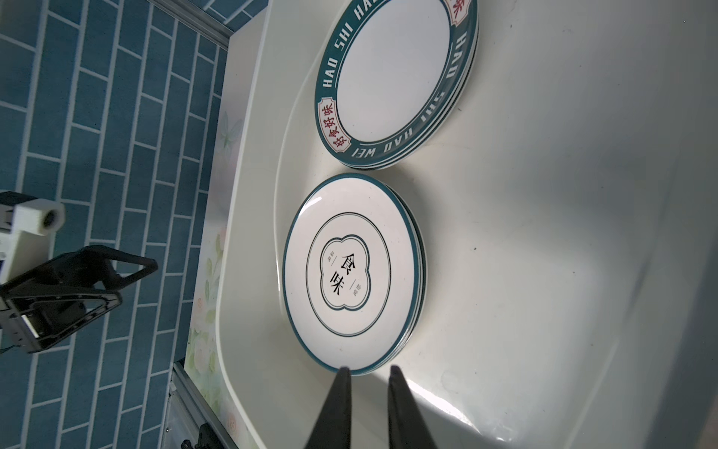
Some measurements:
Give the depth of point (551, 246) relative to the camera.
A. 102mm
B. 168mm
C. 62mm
B

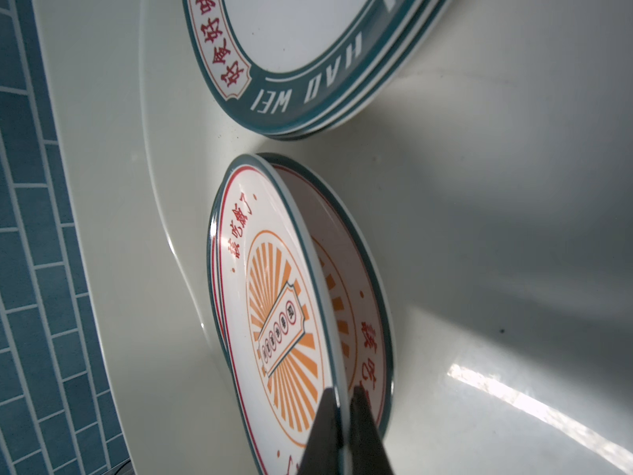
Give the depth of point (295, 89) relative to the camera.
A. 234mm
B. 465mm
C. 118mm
C

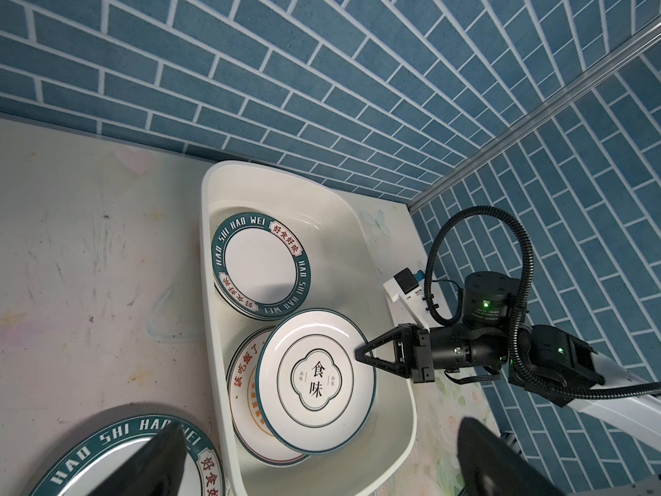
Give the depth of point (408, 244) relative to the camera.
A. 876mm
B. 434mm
A

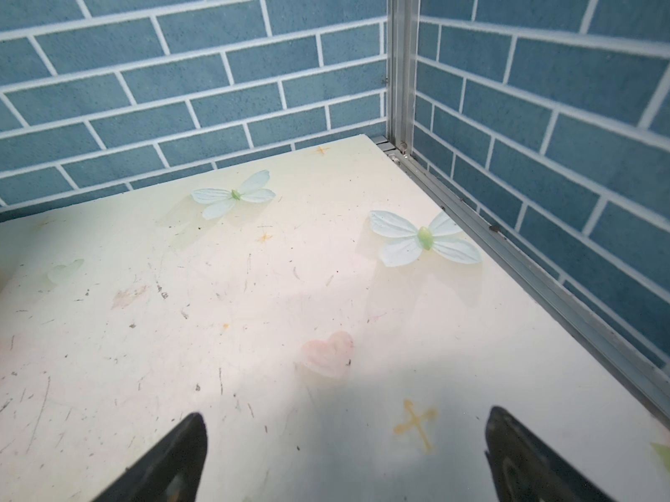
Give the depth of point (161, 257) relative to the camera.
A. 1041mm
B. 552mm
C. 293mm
C

